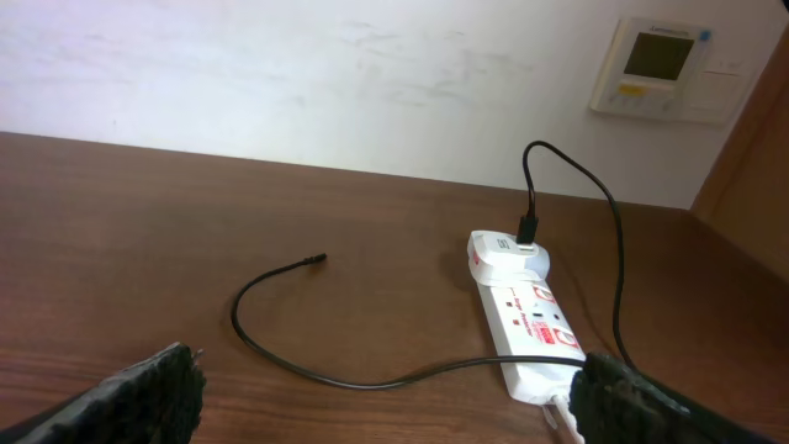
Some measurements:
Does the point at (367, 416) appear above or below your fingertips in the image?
below
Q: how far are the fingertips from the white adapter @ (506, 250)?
29 centimeters
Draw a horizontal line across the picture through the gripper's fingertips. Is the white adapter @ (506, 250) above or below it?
above
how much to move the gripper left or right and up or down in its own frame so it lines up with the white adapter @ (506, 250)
right: 10 centimeters, down: 11 centimeters
